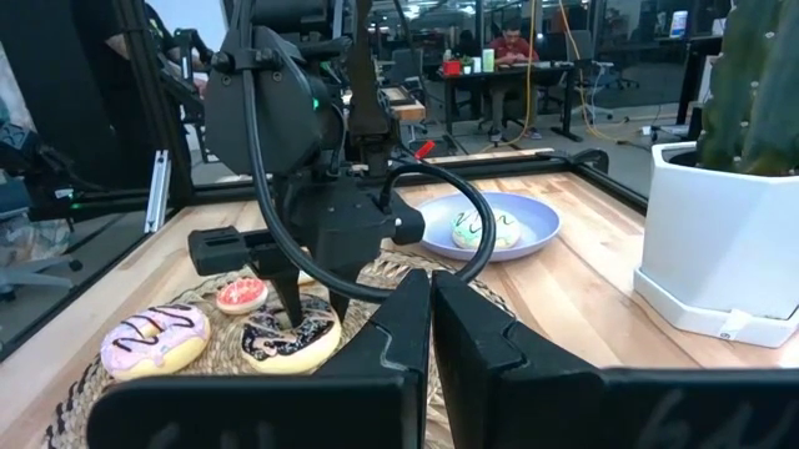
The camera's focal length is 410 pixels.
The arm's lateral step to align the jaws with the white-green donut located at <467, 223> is 0.075 metres right.
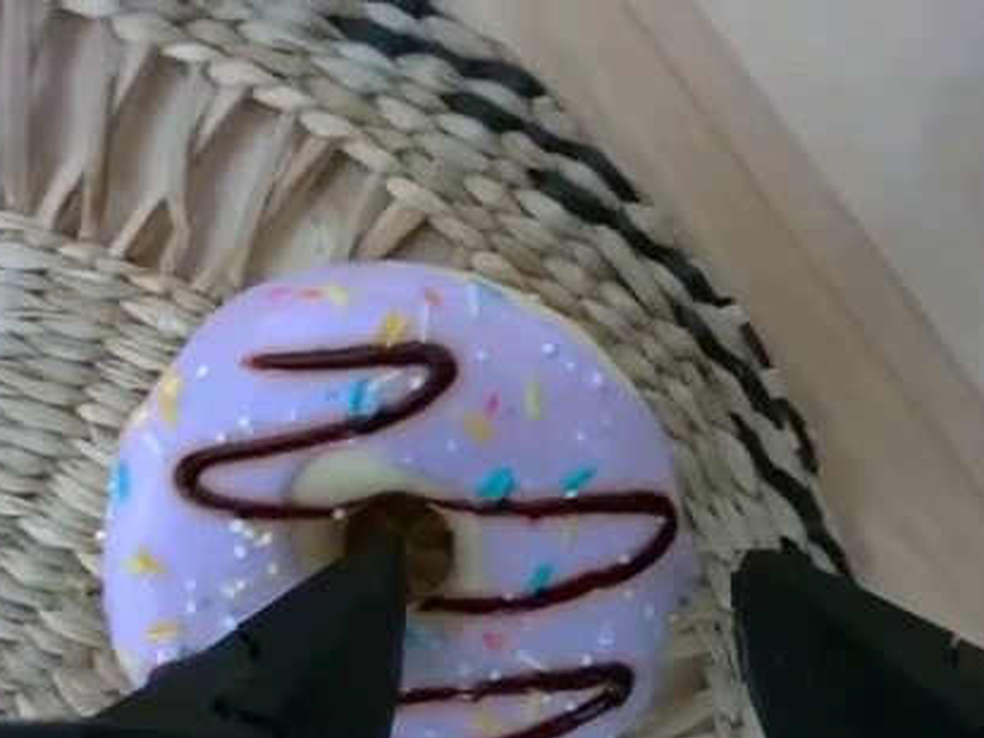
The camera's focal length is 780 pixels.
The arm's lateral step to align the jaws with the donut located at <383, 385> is 0.026 metres left.
